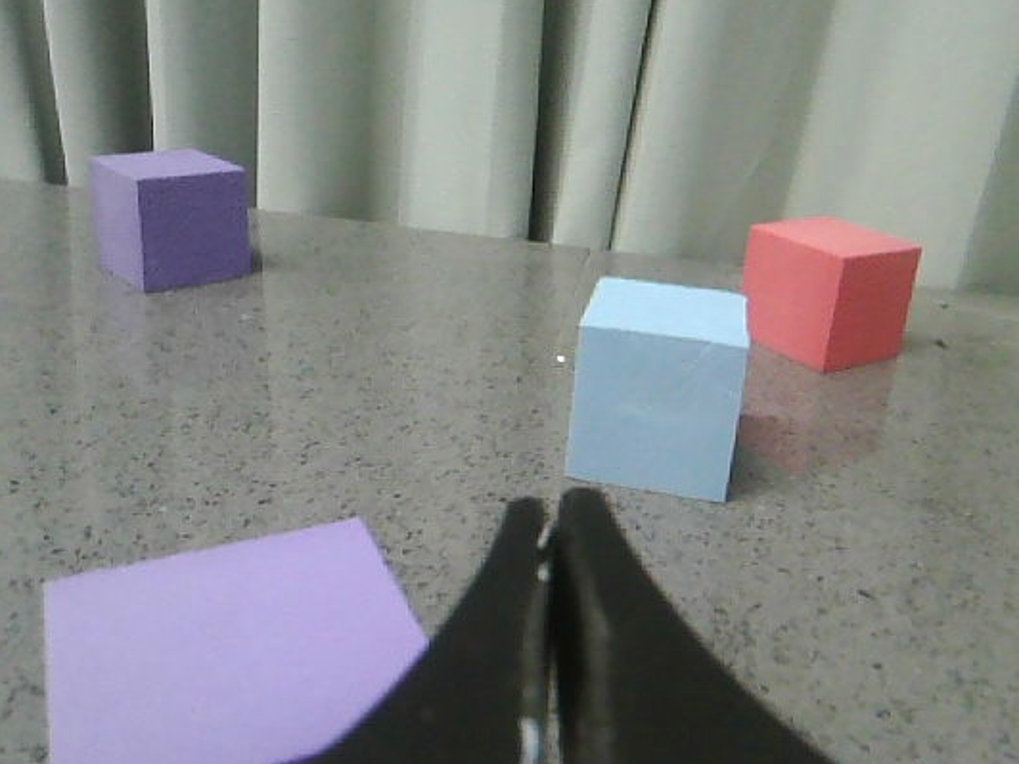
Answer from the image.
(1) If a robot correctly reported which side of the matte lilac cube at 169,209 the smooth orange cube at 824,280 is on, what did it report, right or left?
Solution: right
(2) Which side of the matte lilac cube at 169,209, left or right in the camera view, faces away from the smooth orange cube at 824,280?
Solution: left
